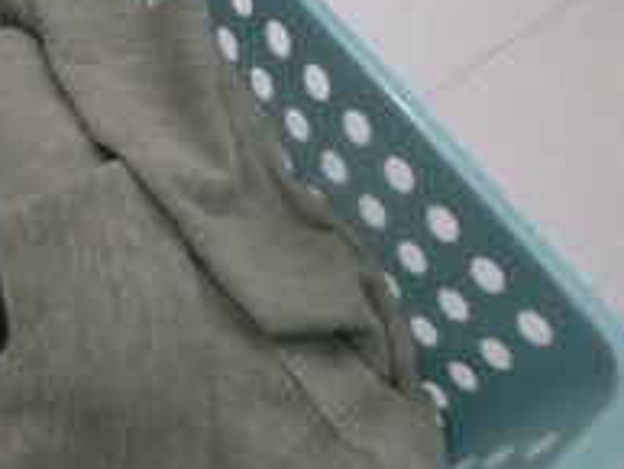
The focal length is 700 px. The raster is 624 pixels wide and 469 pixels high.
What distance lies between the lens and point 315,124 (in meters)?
0.174

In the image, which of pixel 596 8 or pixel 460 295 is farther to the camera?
pixel 596 8

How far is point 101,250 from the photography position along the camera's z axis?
14.6cm

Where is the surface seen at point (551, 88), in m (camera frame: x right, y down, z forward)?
(0.096, -0.058, 0.287)

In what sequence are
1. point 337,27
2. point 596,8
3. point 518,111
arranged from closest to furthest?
point 337,27, point 518,111, point 596,8

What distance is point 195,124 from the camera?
0.169 meters

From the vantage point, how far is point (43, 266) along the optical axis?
137 mm

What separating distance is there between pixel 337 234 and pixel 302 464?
0.057 meters

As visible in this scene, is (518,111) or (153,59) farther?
(518,111)

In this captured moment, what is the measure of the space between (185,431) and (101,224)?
4.7 centimetres

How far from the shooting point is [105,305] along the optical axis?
0.467 feet

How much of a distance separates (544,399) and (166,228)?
0.091 metres

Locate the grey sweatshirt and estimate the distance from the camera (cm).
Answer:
(98, 370), 13.8 cm

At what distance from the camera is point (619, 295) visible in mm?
246

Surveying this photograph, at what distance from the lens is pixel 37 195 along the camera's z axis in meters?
0.141

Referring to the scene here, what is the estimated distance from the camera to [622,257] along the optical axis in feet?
0.837

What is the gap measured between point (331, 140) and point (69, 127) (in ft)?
0.203

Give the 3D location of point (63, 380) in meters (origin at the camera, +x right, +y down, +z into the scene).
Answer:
(-0.048, 0.028, 0.133)
